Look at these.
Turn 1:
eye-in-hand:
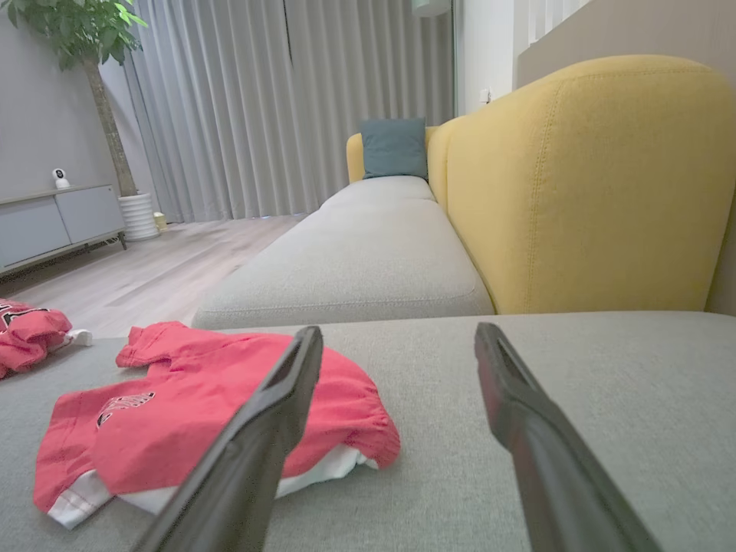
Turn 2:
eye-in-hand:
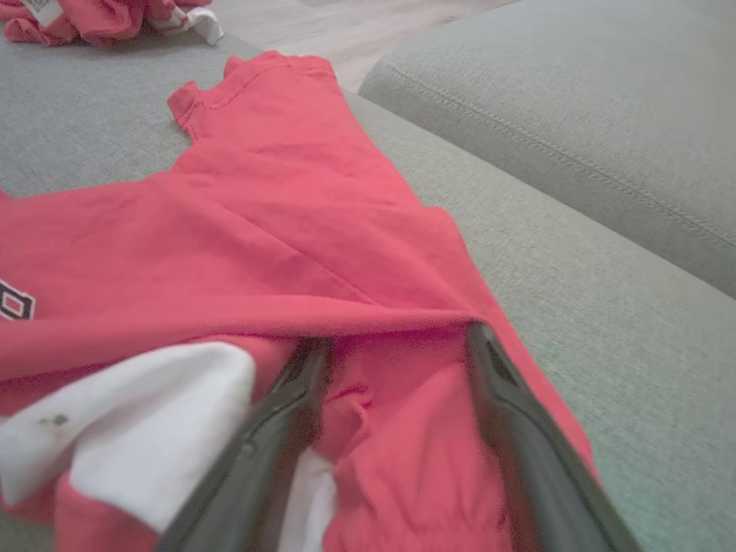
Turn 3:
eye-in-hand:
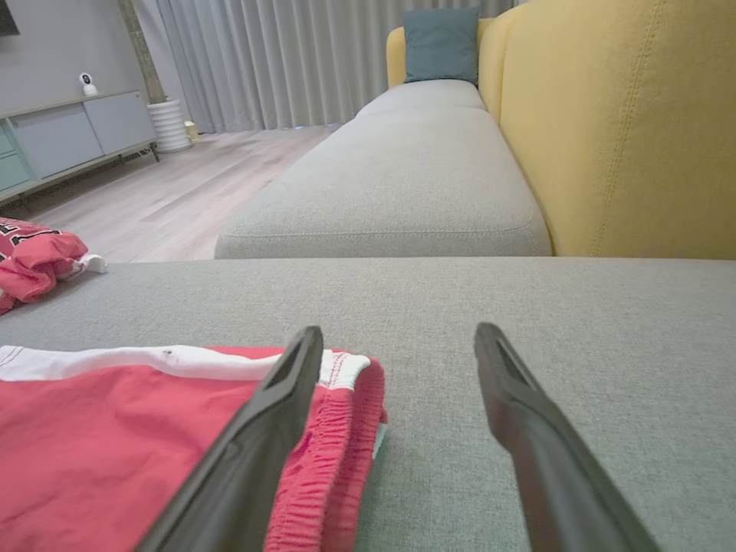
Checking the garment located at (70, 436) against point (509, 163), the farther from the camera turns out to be point (509, 163).
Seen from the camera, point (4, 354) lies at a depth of 30.7 cm.
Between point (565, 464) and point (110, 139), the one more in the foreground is point (565, 464).
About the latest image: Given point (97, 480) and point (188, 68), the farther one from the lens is point (188, 68).
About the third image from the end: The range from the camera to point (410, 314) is 64.5 cm.
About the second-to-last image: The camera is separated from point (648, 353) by 15.9 cm.
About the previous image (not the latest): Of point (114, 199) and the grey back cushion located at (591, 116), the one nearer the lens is point (114, 199).
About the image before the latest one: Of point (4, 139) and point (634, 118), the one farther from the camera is point (634, 118).
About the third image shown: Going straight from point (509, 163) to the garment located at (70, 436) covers 81.6 cm.
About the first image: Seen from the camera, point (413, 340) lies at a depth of 40.9 cm.
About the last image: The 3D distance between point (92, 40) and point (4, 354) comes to 347.6 cm.
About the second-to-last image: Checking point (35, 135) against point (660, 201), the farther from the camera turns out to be point (660, 201).
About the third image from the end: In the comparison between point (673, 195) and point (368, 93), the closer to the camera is point (673, 195).
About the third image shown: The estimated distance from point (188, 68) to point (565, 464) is 451.6 cm.
